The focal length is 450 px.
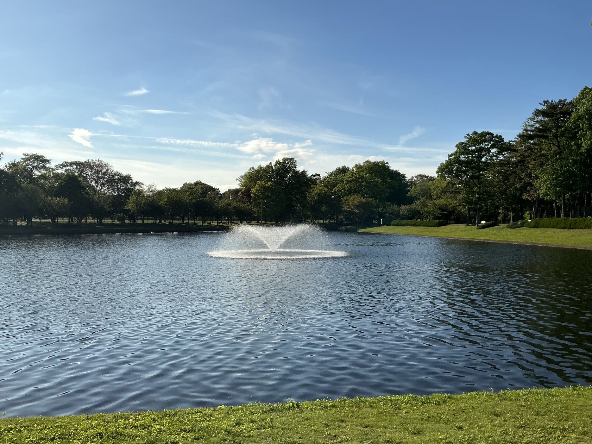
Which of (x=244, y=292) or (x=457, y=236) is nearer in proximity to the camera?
(x=244, y=292)

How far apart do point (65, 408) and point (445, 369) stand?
9325mm

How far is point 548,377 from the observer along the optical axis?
1165 centimetres

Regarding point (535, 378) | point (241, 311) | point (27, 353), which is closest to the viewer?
point (535, 378)

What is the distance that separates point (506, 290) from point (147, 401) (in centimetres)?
2187

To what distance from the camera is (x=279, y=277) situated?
99.9ft

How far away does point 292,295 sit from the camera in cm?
2363

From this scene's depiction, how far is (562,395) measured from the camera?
31.0 feet

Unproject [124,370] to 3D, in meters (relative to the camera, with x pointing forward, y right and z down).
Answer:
(12.10, -4.63, 4.01)

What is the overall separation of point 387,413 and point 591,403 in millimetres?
3974

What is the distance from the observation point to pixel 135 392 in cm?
1045

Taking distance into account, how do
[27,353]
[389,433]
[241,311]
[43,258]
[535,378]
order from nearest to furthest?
[389,433], [535,378], [27,353], [241,311], [43,258]

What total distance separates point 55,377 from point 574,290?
25.2m

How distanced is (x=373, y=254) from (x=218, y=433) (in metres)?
42.0

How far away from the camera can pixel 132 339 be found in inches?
597

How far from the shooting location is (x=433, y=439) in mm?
7128

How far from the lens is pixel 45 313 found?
19272 millimetres

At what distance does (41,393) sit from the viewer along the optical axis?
10.5m

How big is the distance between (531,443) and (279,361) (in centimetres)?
714

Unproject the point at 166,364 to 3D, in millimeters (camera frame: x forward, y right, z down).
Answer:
(12577, -3640, 4000)

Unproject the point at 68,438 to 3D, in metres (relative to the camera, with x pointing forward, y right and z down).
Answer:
(7.19, -3.65, 3.47)

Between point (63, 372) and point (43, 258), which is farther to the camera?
point (43, 258)

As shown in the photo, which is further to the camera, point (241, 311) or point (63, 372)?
point (241, 311)
